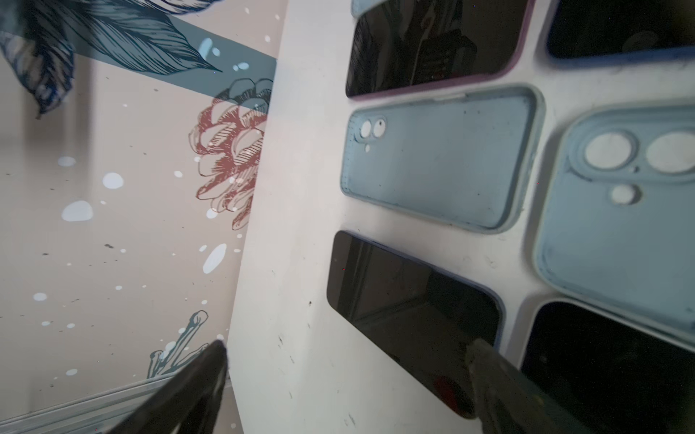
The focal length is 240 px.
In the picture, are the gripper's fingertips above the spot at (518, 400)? Yep.
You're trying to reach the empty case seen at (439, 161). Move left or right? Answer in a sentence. The answer is right.
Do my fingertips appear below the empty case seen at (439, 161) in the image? Yep.
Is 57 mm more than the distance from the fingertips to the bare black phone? Nope.
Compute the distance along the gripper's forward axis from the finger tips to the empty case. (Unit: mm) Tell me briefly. Still 100 mm.
